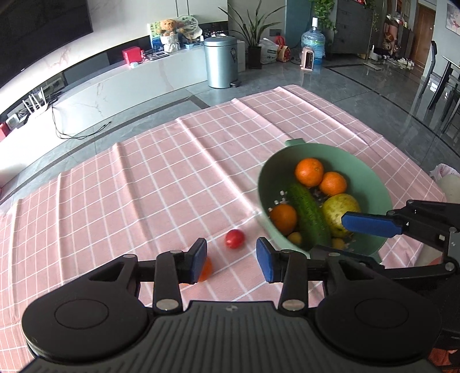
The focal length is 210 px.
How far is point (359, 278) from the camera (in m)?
0.073
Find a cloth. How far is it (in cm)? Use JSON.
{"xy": [161, 183], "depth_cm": 38.0}
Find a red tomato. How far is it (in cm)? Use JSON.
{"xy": [235, 238], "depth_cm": 28.4}
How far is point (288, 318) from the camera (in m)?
0.051
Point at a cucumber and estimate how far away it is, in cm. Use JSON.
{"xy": [309, 214], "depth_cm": 26.5}
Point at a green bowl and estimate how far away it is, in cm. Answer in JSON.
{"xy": [266, 183], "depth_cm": 28.9}
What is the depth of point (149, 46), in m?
1.382
